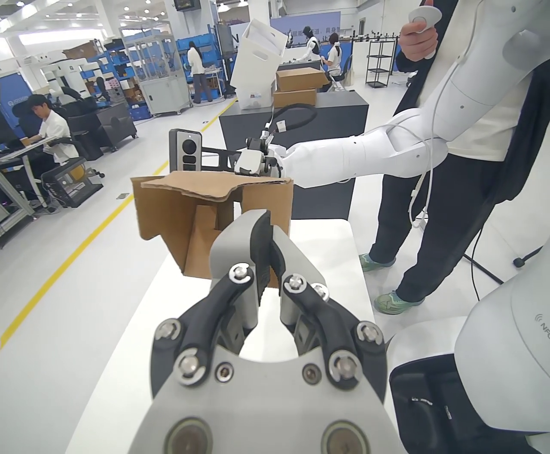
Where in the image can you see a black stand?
(301, 111)

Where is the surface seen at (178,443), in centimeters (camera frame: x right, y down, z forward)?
(-2.1, 5.1, 4.5)

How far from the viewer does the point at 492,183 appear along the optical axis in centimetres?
54.5

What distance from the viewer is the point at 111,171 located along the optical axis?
2965mm

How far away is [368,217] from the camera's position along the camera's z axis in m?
1.70

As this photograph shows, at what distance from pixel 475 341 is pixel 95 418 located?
0.69 meters

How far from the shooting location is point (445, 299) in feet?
3.68

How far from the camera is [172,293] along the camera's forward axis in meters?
0.56

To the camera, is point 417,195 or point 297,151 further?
point 417,195

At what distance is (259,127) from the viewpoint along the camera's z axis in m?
1.06

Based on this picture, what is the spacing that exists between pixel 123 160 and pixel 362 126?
12.066 ft

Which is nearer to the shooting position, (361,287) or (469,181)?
(361,287)

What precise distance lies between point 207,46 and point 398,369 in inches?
291.98

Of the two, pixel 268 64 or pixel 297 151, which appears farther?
pixel 268 64

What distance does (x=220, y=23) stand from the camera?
16.643 ft

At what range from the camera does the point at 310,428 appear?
4.6 cm

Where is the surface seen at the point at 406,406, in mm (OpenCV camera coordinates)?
(457, 586, 628)

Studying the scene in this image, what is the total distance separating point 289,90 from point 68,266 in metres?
2.11
